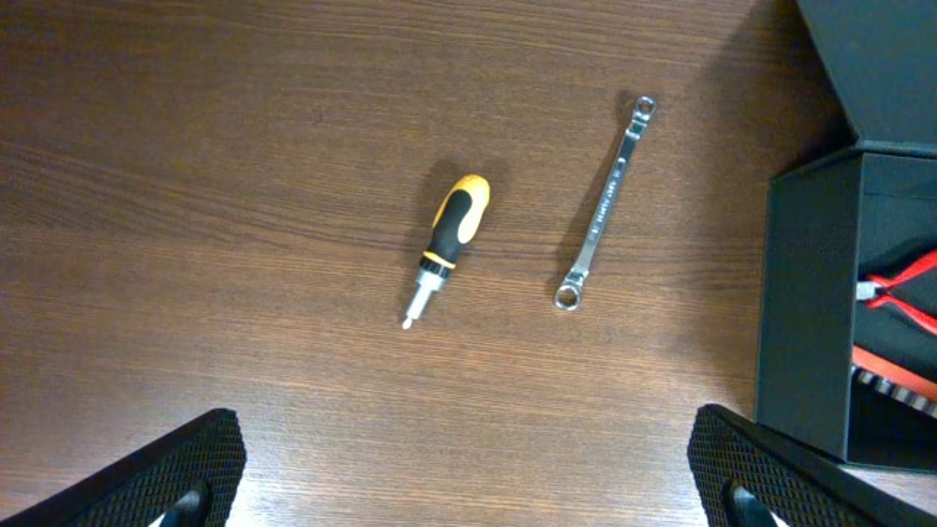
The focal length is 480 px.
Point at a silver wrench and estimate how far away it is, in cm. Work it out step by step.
Pixel: (567, 297)
Edge pixels: (563, 308), (651, 100)
Span in pixels = √((651 - 563)² + (308 - 100)²) = 226 px
Real span ≈ 16.7 cm
Distance = focal length × real span / span in pixels = 480 × 16.7 / 226 = 35.5 cm
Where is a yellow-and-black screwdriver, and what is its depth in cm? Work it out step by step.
Pixel: (463, 205)
Edge pixels: (404, 326), (479, 176)
Span in pixels = √((479 - 404)² + (326 - 176)²) = 168 px
Real span ≈ 11.9 cm
Distance = focal length × real span / span in pixels = 480 × 11.9 / 168 = 34.0 cm
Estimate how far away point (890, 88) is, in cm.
29.2
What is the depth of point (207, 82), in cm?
36.8
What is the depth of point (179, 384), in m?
0.352
